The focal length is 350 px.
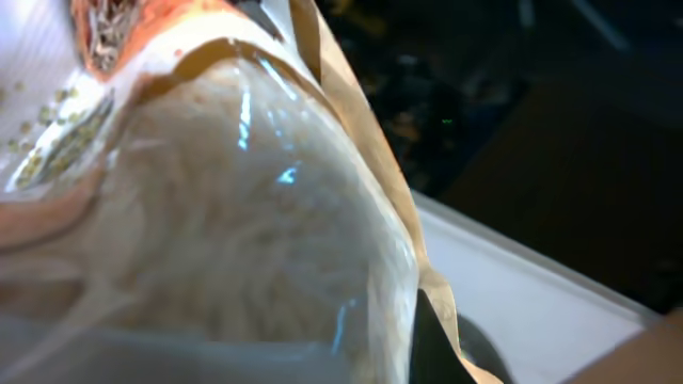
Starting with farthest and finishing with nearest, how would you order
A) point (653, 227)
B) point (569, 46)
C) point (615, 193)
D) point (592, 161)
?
point (653, 227)
point (615, 193)
point (592, 161)
point (569, 46)

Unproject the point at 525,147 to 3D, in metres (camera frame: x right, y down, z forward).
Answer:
(0.313, -0.077, 0.597)

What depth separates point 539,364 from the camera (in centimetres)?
85.7

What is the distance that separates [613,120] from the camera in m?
0.589

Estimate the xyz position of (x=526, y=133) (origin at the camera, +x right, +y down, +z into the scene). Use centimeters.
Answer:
(31.1, -10.0, 58.8)

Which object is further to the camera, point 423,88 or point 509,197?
point 509,197

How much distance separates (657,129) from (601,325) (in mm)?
459

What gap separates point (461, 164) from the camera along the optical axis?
1.973 feet

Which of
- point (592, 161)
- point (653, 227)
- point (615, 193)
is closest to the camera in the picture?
point (592, 161)

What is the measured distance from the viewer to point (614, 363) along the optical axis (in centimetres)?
81.0

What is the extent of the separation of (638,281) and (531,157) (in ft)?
1.658

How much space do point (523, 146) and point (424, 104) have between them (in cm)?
20.1

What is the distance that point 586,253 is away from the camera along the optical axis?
29.58 inches

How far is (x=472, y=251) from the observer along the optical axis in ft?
1.970

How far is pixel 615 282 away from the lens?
2.665 feet

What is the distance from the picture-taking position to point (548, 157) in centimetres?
61.1

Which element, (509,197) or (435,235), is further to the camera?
(509,197)

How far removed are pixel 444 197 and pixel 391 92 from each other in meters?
0.221

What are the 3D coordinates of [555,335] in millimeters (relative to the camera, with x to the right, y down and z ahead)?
(487, 331, 792)

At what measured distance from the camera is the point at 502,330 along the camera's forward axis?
2.462 ft

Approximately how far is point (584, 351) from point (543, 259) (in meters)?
0.366

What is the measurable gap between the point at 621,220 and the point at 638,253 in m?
0.128

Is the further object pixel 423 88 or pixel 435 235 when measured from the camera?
pixel 435 235
